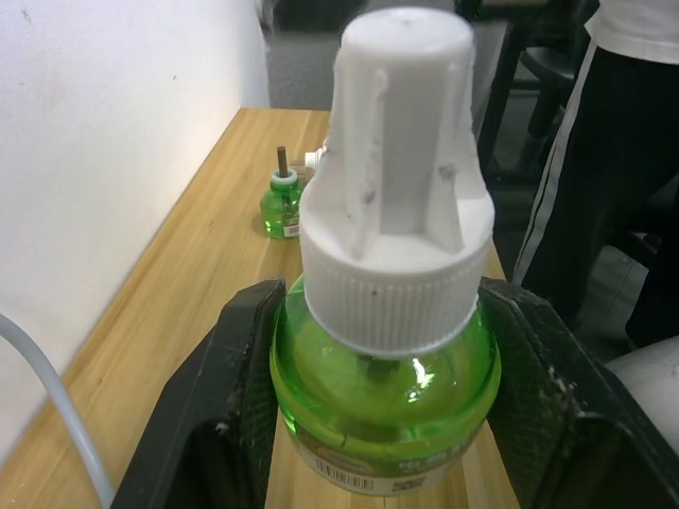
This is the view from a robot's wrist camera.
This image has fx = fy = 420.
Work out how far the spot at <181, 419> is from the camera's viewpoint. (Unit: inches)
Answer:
2.3 in.
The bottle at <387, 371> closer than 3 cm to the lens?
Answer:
No.
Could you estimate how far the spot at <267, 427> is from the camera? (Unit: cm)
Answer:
7.1 cm.
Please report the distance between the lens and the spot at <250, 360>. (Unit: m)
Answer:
0.065 m.
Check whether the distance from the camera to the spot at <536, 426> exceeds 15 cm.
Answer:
No.
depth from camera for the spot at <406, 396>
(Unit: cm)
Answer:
6.5 cm.
